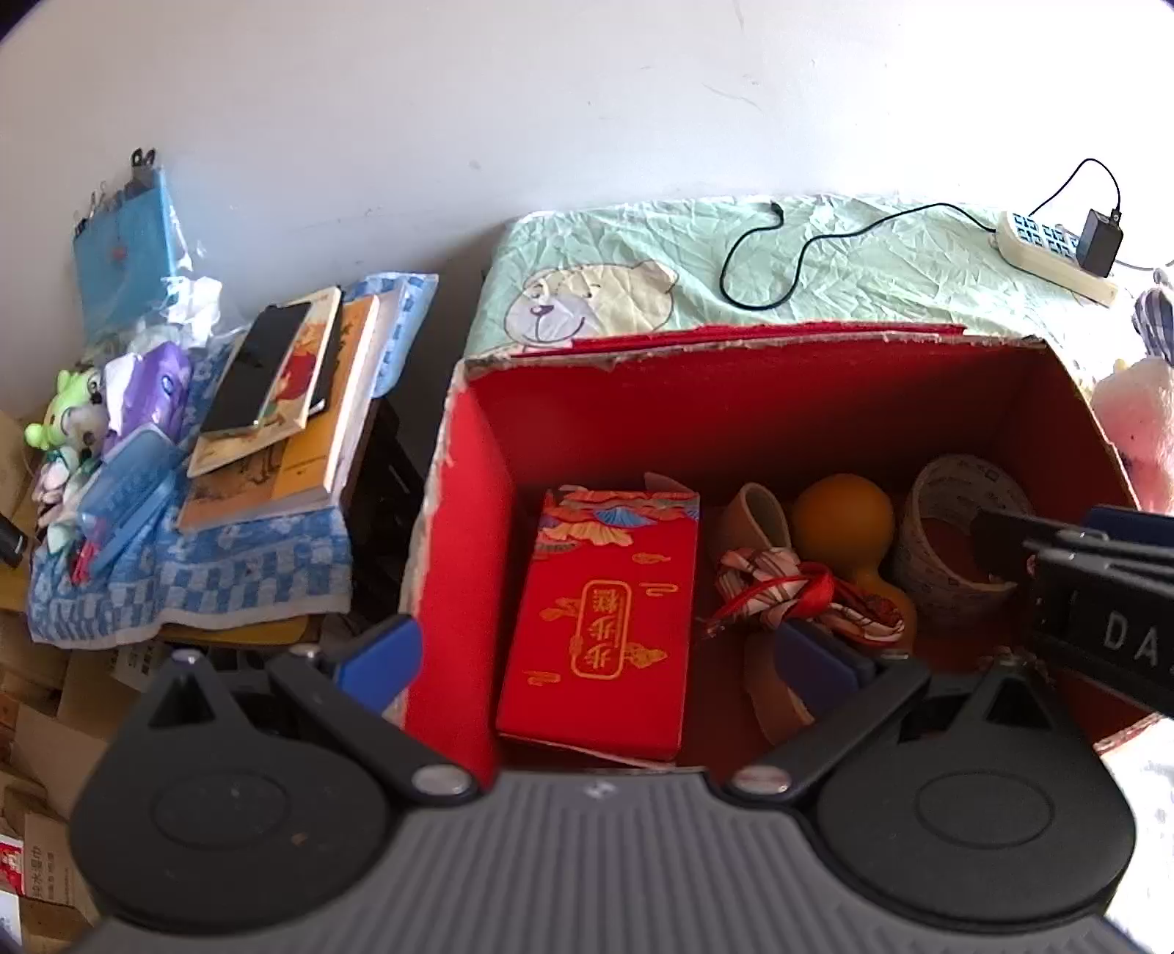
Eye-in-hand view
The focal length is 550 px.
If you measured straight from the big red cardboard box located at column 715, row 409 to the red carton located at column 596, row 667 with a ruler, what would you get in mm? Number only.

131

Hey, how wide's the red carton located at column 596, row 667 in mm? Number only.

79

